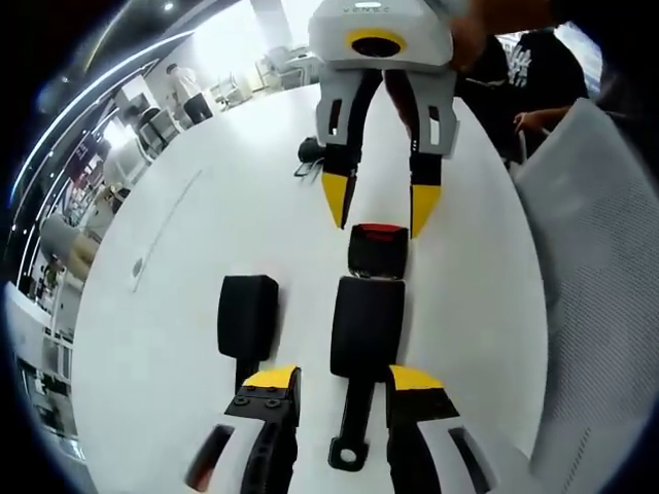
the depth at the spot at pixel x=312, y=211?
Around 23.8 cm
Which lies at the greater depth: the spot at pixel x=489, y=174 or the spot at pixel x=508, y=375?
The spot at pixel x=489, y=174
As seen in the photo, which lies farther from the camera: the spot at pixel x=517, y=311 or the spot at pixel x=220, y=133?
The spot at pixel x=220, y=133
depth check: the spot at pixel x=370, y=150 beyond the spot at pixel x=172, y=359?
Yep
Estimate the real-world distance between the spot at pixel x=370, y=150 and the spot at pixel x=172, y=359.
Around 37.4 cm
